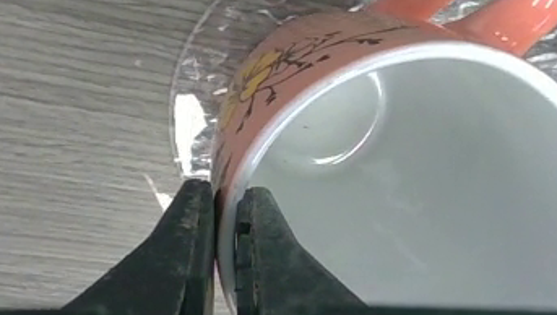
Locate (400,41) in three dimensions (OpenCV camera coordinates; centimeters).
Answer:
(2.3, -2.2, 13.4)

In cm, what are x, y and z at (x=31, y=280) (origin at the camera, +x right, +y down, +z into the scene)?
(-8.9, 4.4, 25.0)

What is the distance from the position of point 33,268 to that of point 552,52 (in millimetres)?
200

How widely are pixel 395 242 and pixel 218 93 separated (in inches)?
3.24

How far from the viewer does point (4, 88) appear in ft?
0.73

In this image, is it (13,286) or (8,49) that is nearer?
(8,49)

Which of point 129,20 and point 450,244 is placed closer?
point 450,244

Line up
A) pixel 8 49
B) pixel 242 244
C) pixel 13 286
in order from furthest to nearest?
pixel 13 286, pixel 8 49, pixel 242 244

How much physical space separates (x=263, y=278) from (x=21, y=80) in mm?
157

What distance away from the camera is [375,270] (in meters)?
0.18

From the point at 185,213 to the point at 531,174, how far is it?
0.08 m

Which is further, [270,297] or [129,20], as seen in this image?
[129,20]

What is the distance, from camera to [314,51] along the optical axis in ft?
0.47

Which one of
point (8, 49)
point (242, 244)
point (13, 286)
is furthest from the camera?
point (13, 286)

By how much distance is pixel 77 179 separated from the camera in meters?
0.24

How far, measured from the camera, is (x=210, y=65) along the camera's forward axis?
231mm

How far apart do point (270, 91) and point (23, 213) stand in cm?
13.6

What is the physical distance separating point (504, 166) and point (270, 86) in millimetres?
61

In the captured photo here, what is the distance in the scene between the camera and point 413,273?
17.9cm

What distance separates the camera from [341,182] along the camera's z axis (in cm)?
20.8

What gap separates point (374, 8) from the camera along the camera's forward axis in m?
0.18

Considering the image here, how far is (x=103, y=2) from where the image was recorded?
218 mm

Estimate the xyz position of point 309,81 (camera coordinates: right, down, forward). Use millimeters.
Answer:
(5, -14, 129)
